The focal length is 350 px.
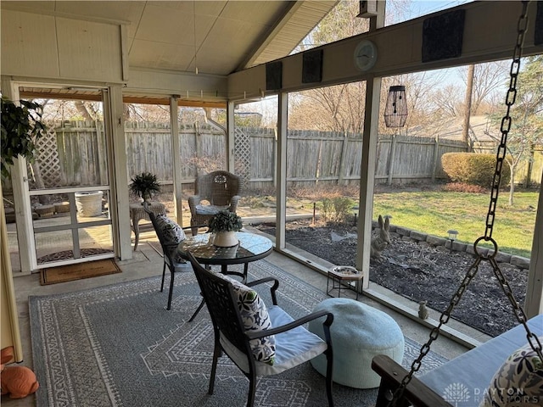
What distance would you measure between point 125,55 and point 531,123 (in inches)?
151

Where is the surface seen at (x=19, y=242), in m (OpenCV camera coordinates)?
(-2.73, 0.43, 3.83)

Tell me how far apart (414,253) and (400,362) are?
1.51 metres

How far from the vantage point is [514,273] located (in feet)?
8.66

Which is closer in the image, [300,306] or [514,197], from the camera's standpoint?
[514,197]

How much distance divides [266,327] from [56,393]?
1.42 m

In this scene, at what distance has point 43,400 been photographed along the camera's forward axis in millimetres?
2043

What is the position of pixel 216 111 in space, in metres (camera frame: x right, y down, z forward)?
(-0.92, -1.54, 5.93)

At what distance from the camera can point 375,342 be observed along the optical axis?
82.4 inches

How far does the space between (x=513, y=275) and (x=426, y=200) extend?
91cm

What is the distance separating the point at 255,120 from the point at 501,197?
12.8 ft

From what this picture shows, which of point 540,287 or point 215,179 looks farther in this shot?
point 215,179

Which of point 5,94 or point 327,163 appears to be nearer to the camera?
point 5,94

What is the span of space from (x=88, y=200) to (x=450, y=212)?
12.8ft

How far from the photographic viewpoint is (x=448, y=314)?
118 centimetres

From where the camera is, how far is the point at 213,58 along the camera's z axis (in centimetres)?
488

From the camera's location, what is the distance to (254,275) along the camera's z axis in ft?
12.8

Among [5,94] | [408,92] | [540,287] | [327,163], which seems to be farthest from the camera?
[327,163]

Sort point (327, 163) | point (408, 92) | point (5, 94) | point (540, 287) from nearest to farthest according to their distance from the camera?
1. point (540, 287)
2. point (408, 92)
3. point (5, 94)
4. point (327, 163)

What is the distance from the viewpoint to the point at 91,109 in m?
4.09

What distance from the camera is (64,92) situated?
391 centimetres

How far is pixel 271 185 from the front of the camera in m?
5.71

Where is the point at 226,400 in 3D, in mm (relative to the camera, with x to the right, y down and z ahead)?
(-256, 1135, 2039)
